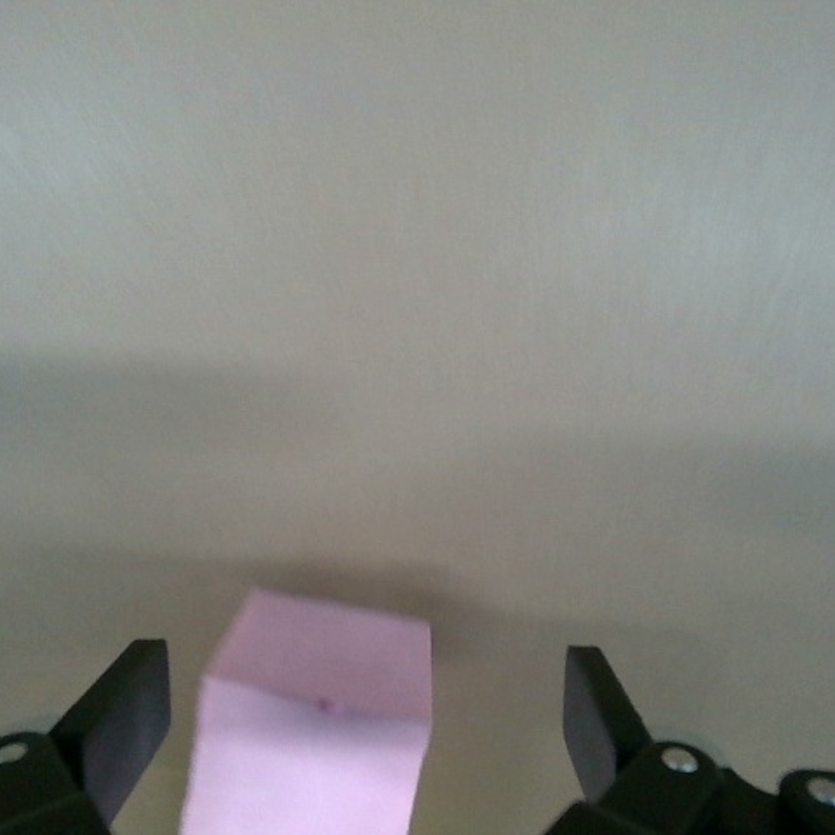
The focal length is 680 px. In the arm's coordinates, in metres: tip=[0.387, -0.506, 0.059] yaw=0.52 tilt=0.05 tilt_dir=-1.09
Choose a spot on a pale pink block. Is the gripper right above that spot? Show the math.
Pale pink block: at (315, 717)
Spot straight below the gripper: (380, 584)
Gap right in the image ≈ -0.015 m
Gap up in the image ≈ -0.014 m
Image right, in the arm's axes = (cos(yaw), sin(yaw)) = (cos(0.52), sin(0.52)) = (0.868, 0.497)
Image up, in the arm's axes = (-sin(yaw), cos(yaw)) = (-0.497, 0.868)
Move = gap right × image right + gap up × image up = -0.015 × (0.868, 0.497) + (-0.014) × (-0.497, 0.868) = (-0.006, -0.020) m
Goal = tip + move = (0.387, -0.506) + (-0.006, -0.020) = (0.381, -0.526) m
Length of the move = √((-0.006)² + (-0.020)²) = 0.021 m
Lined up (within 0.02 m)? 0.021 ≥ 0.02, so no
